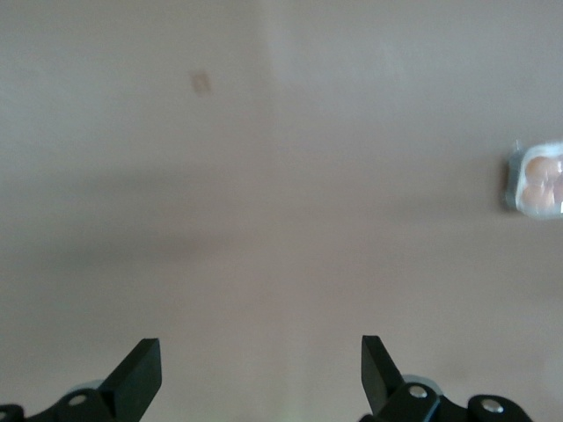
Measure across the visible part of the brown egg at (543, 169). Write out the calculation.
Physical size ≈ 3.9 cm
Edges: (543, 156), (543, 181)
Size in the image = 181 − 156 = 25 px
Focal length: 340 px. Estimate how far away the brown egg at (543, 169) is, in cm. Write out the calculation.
Distance from the camera = focal length × physical size ÷ size in the image = 340 × 3.9 ÷ 25 = 53.0 cm
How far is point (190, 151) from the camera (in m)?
0.49
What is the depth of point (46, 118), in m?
0.46
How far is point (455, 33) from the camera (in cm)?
48.7
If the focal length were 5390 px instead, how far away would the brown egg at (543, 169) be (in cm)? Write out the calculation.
Distance from the camera = focal length × physical size ÷ size in the image = 5390 × 3.9 ÷ 25 = 840.8 cm
